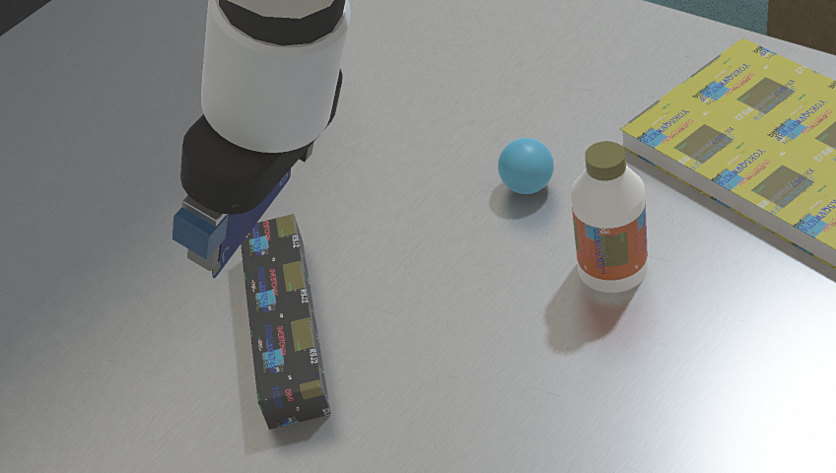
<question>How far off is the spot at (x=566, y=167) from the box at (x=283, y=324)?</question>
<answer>0.301 m.</answer>
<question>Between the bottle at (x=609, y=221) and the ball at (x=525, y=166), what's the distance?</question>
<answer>0.138 m.</answer>
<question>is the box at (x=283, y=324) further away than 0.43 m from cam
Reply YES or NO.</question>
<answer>YES.</answer>
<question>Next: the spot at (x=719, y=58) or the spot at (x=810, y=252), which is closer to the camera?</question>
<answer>The spot at (x=810, y=252).</answer>
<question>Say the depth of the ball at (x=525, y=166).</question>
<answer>1.048 m.</answer>
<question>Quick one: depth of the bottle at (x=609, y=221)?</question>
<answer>0.930 m.</answer>
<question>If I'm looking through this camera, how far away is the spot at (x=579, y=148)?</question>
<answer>1.114 m.</answer>
